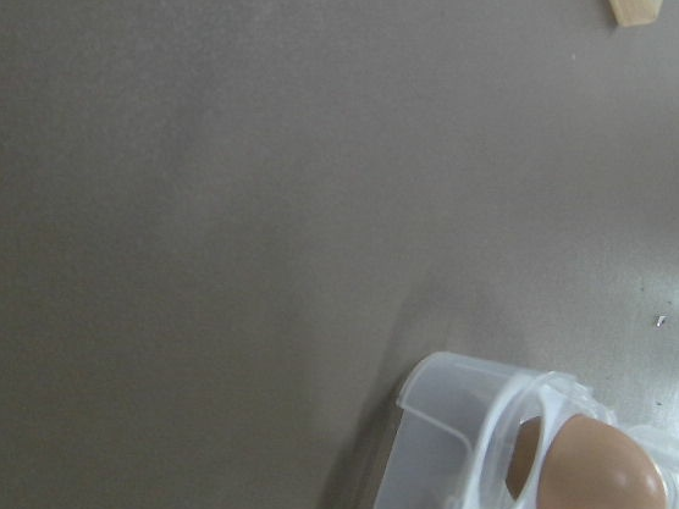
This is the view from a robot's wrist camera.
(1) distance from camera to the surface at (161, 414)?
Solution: About 0.123 meters.
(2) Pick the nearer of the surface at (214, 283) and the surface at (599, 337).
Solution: The surface at (214, 283).
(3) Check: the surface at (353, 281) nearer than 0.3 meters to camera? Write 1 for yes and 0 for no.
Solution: 1
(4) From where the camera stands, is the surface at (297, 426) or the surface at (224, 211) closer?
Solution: The surface at (224, 211).
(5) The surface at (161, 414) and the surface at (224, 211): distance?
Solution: About 0.046 meters.
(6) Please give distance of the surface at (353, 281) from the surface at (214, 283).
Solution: About 0.045 meters.
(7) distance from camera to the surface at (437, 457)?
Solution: About 0.165 meters.
